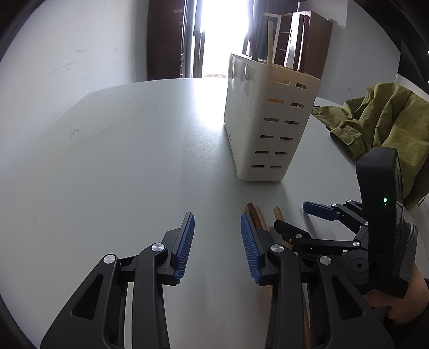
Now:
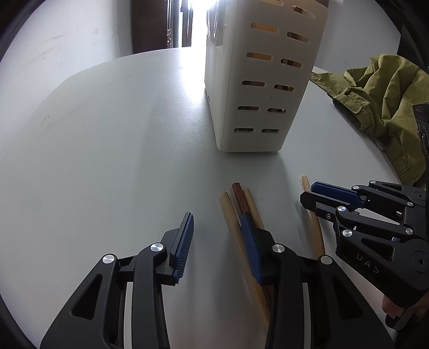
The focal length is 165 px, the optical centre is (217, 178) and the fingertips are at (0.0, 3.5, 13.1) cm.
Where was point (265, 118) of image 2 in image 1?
[272, 158]
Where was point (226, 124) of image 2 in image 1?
[246, 162]
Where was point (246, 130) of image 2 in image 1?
[259, 166]
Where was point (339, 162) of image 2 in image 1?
[329, 188]
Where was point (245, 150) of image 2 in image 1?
[257, 180]
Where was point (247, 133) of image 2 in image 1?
[260, 168]
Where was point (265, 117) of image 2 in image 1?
[272, 158]
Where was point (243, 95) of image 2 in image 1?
[259, 144]
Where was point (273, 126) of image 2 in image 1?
[277, 163]
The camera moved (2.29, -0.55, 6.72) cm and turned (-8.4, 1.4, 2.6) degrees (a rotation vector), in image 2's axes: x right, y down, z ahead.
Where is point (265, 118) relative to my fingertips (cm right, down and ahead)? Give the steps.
Same point in image 1: (272, 158)
Lens distortion: too large to triangulate
Depth by eye ≈ 13.7 cm
Right of the camera ≈ 4.3 cm
Down from the camera ≈ -5.3 cm
Offset = (right, down, depth) - fingertips = (4.3, -5.3, 13.7) - (0.0, 3.5, 13.1) = (4.3, -8.8, 0.6) cm
Is that point where the fingertips would close? no
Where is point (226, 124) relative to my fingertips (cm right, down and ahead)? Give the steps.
Same point in image 1: (246, 162)
Lens distortion: small
With the camera's turn undone = (246, 162) rotated by (8.4, -1.4, -2.6) degrees = (241, 136)
Parallax in x = 241 - 226 = 15 px
Pixels from centre = 241 - 217 = 24 px
Depth = (focal length × move right - pixels from centre × move ahead) / parallax = (165 × 2.29 - 24 × 6.72) / 15 = (377.85 - 161.28) / 15 = 216.57 / 15 = 14.4 cm
Right of the camera ≈ 0.8 cm
Down from the camera ≈ -4.9 cm
Offset = (right, down, depth) - fingertips = (0.8, -4.9, 14.4) - (0.0, 3.5, 13.1) = (0.8, -8.4, 1.3) cm
Is that point where the fingertips would close? no
